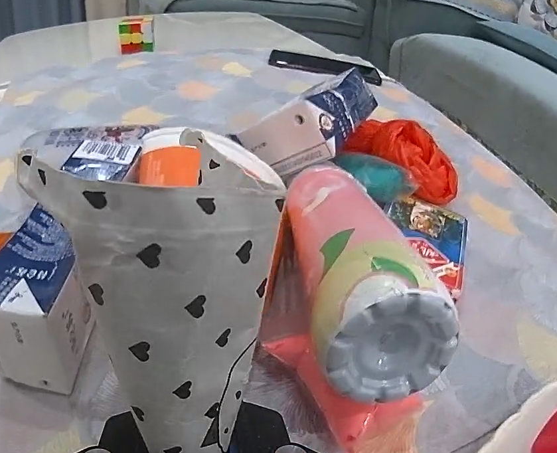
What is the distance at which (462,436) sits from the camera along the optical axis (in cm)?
16.1

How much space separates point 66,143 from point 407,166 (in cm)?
22.8

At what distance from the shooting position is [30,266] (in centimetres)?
13.5

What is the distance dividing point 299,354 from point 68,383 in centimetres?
9.7

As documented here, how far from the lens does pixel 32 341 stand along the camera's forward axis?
0.124 meters

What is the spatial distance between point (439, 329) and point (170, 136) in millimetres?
169

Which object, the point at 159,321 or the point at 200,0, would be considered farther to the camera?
the point at 200,0

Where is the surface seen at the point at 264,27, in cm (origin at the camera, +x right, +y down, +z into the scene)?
(-1.3, -46.3, 87.4)

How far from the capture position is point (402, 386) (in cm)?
13.0

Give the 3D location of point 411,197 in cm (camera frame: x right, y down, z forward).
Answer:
(9.5, -2.2, 28.1)

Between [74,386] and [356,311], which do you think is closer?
[356,311]

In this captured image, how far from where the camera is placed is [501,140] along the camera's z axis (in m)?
0.944

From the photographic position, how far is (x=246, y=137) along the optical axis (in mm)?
253

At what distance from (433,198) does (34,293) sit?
0.836 feet

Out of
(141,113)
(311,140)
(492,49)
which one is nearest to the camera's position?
(311,140)

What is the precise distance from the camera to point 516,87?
0.867 meters

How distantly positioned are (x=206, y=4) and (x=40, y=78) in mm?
777

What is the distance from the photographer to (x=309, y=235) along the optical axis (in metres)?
0.156

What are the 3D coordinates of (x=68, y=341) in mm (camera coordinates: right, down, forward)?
(-82, 44, 141)

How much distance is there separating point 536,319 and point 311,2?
4.280 ft

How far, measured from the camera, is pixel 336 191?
0.579 feet

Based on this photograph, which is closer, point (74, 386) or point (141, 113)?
point (74, 386)

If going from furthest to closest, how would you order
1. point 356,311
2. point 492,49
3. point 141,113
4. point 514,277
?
point 492,49
point 141,113
point 514,277
point 356,311
